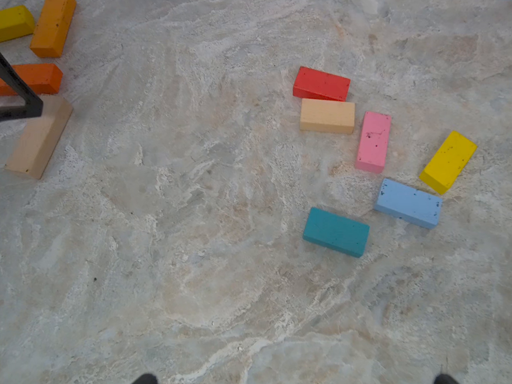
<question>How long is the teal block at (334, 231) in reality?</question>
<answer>around 2.3 inches</answer>
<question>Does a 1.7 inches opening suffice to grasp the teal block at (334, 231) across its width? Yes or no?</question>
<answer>yes</answer>
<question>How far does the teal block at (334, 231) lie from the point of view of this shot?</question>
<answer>around 11.0 inches</answer>
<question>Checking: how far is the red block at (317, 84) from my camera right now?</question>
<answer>around 13.0 inches</answer>
